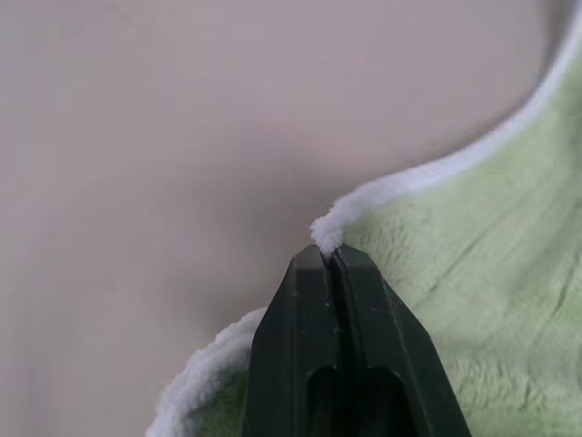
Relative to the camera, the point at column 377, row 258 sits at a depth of 10.0 centimetres.
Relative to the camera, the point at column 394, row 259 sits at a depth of 10.1 centimetres.
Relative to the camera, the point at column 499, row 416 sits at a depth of 8.3 centimetres.
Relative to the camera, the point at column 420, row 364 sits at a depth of 5.9 centimetres.
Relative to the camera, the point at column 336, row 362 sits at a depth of 6.0 centimetres.
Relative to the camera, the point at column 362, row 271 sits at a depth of 7.4 centimetres.
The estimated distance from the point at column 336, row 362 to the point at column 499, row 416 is 5.2 centimetres.
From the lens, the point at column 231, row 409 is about 6.9 centimetres away.
